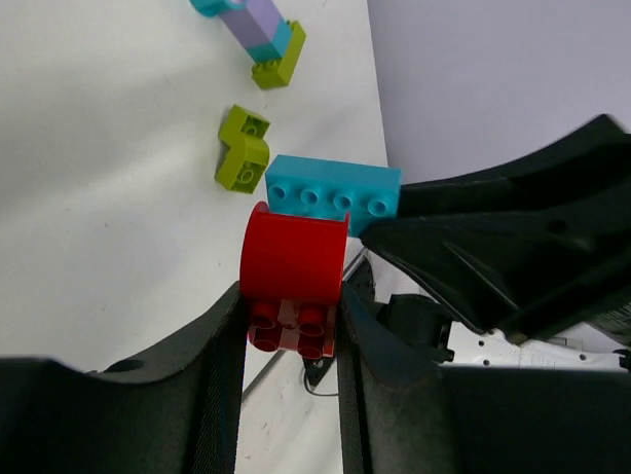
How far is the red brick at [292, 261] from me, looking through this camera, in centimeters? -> 12.3cm or so.
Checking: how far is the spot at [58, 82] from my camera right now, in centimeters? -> Approximately 23.5cm.
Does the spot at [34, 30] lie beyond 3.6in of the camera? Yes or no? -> yes
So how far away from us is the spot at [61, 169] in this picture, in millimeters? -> About 240mm from the camera.
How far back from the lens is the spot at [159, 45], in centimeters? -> Somewhere near 29.1cm.
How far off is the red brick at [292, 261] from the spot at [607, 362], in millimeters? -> Straight line: 468mm.
